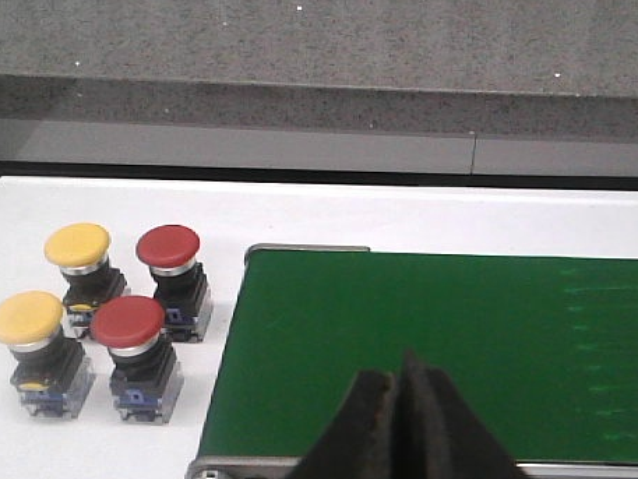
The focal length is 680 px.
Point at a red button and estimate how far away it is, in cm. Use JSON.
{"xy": [165, 246], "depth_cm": 43.2}
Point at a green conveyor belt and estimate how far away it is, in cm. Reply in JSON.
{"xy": [587, 360], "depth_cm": 37.5}
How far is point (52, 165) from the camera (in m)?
0.608
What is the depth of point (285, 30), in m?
0.616
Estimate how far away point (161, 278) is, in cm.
43.5
